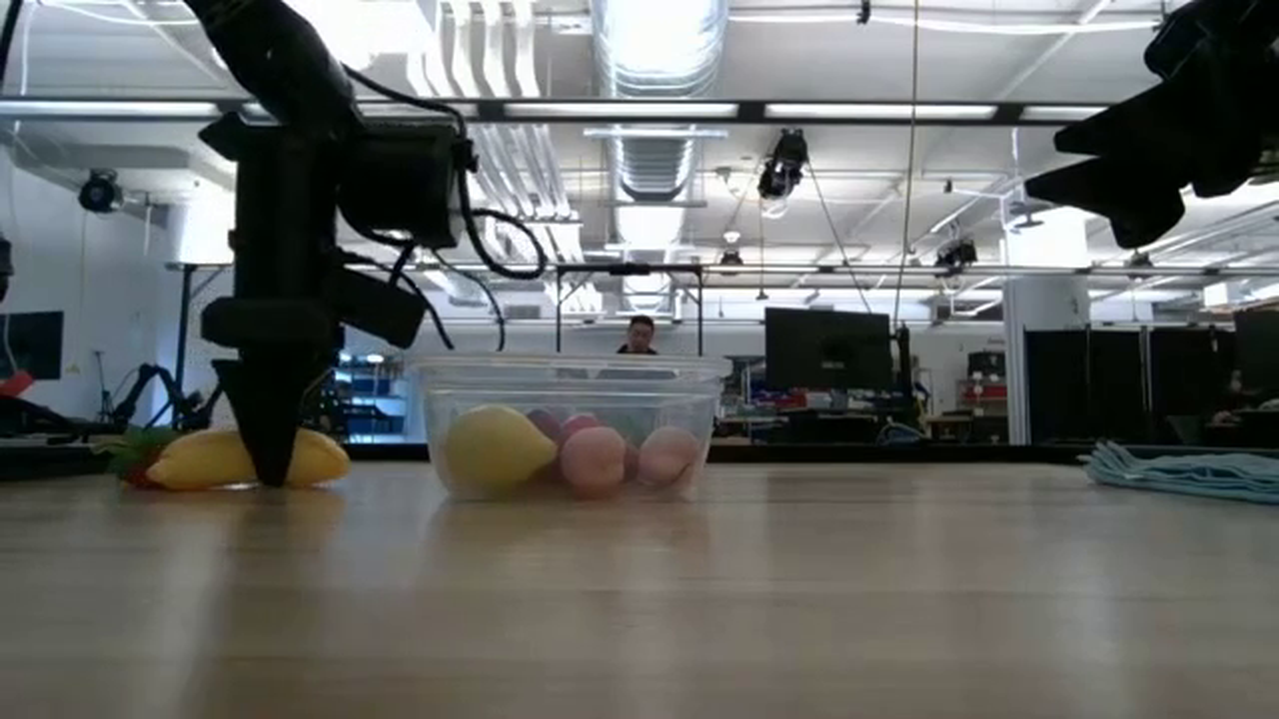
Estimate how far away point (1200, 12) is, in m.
0.376
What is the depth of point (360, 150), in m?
0.392
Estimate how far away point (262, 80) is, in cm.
38.5
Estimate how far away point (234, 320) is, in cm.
31.1
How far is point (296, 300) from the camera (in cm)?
32.3
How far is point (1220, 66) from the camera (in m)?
0.331
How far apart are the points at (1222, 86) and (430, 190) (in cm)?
42.7
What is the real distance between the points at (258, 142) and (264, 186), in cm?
2.7
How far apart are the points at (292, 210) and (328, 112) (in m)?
0.061
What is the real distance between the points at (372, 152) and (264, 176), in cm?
6.2
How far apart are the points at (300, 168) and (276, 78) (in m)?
0.051
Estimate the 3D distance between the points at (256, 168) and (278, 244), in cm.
4.7
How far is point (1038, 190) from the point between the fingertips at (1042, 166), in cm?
2.4
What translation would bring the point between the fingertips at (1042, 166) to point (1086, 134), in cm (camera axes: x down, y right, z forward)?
-0.9, 0.5, -3.2
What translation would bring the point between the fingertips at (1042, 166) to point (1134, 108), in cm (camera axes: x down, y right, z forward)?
-2.0, 2.5, -4.1
